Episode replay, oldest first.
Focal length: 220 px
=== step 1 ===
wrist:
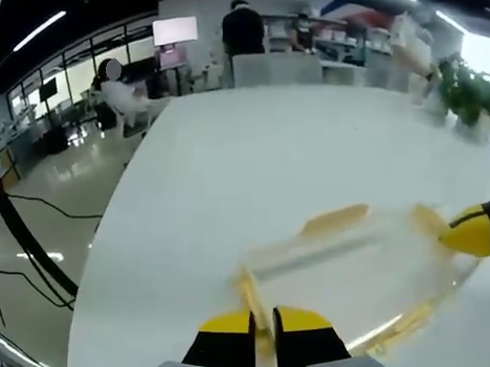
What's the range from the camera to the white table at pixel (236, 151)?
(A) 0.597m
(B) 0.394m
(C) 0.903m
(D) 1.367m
B
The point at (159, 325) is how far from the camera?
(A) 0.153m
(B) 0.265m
A
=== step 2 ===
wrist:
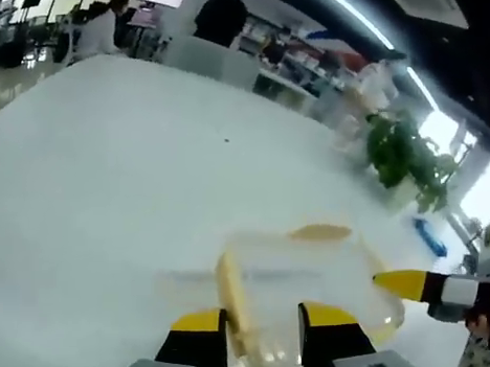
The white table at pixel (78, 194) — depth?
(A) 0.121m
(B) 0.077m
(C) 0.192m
C
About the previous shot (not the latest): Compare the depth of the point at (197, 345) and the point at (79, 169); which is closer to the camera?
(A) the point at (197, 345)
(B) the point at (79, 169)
A
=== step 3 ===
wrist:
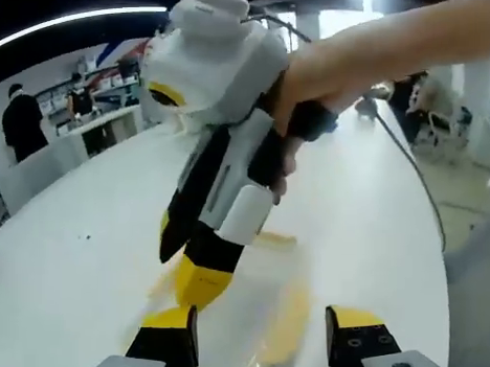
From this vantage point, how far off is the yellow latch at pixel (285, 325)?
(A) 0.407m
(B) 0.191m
B
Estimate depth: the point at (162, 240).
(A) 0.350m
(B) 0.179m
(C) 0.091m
B
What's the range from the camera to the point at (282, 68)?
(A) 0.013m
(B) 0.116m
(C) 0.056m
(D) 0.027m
B
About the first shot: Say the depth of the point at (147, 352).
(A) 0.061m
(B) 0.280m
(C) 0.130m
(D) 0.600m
C
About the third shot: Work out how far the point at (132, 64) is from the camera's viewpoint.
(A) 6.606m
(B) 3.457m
B
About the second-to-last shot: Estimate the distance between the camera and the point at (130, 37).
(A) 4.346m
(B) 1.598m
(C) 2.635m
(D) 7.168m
C
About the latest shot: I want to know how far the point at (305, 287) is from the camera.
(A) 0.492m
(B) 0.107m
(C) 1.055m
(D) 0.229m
D
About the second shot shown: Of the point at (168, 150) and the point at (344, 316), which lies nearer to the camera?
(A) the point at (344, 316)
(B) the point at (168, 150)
A
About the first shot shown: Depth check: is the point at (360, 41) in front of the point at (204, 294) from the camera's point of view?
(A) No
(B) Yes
A
